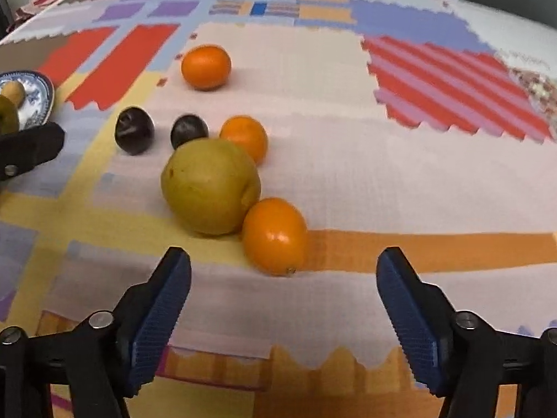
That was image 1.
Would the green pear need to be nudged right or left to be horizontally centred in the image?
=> Right
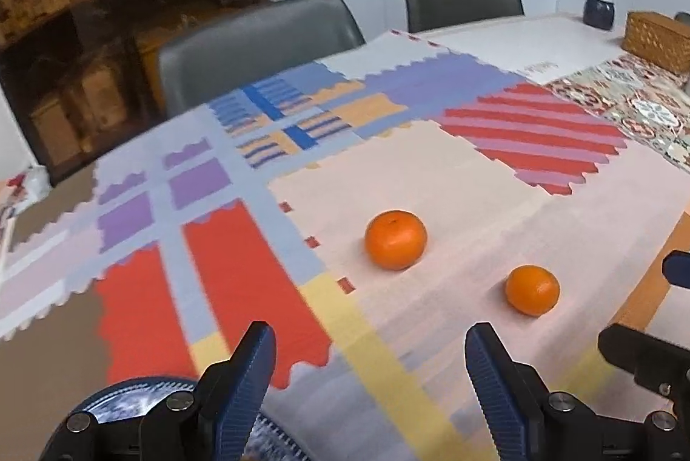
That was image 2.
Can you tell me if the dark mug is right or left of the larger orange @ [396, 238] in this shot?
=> Right
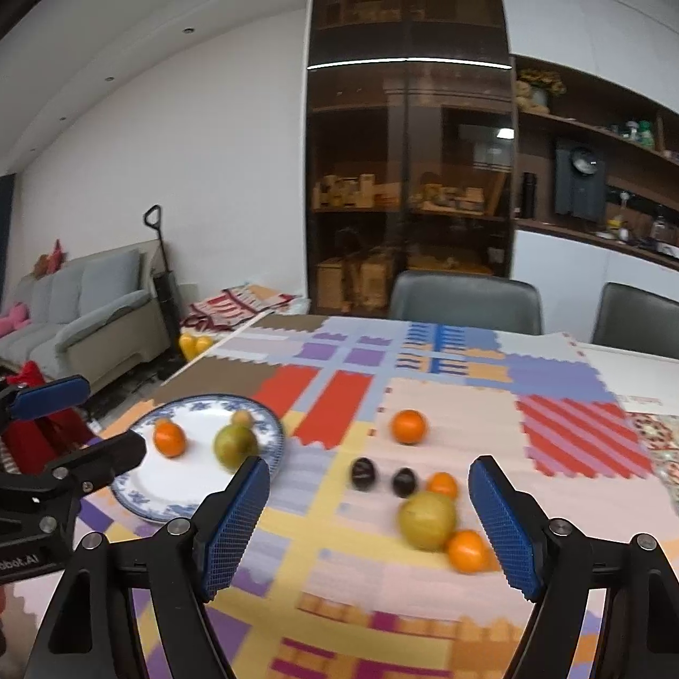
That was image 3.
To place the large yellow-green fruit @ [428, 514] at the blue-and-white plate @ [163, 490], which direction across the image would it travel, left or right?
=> Left
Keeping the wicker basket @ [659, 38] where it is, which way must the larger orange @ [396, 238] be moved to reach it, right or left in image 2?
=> Right
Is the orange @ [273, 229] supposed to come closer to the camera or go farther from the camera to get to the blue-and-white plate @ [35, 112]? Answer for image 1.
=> Farther
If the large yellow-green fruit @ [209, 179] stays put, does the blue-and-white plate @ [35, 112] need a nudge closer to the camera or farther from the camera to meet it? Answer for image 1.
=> Closer
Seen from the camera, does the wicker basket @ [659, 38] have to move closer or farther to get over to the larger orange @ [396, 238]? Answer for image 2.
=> Closer
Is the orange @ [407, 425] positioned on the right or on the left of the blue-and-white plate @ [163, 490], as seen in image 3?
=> Right
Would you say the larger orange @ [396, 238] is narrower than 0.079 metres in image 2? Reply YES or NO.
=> YES
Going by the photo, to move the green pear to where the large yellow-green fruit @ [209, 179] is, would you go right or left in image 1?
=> Right
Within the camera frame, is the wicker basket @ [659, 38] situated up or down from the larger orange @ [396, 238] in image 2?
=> Up
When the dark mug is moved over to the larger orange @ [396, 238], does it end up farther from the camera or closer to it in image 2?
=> Closer
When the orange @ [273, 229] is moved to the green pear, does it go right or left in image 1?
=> Left
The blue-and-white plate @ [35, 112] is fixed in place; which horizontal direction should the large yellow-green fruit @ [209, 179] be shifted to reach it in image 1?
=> Left
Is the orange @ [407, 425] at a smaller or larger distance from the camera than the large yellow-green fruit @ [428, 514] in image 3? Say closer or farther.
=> Farther
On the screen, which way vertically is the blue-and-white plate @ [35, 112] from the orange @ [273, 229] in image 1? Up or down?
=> Up
